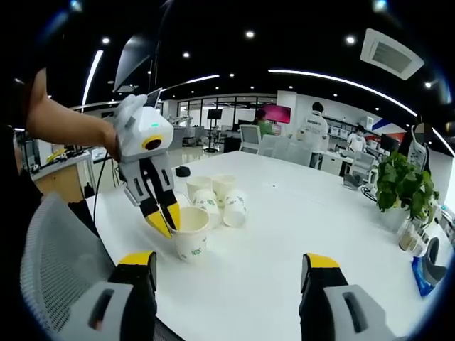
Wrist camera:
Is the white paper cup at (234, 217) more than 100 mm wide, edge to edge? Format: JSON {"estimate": false}
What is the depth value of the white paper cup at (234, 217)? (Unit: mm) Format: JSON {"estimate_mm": 348}
